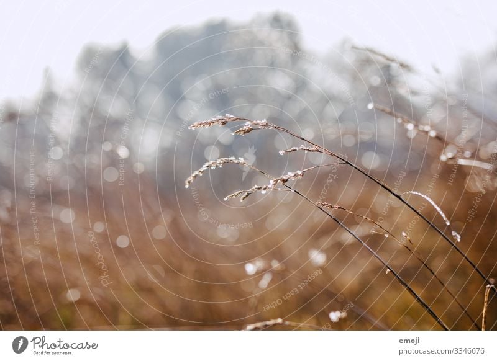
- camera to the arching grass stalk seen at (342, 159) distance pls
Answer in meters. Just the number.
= 0.27
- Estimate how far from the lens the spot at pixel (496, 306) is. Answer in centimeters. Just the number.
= 40
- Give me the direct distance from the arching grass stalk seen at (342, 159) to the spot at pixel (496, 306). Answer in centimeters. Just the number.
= 26
